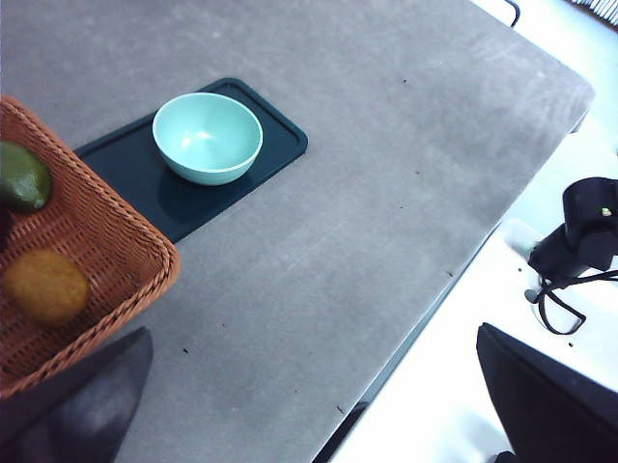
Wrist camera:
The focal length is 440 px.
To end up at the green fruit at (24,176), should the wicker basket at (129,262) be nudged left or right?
left
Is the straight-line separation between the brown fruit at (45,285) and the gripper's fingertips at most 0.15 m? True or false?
false
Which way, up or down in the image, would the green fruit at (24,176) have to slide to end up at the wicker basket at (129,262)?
down
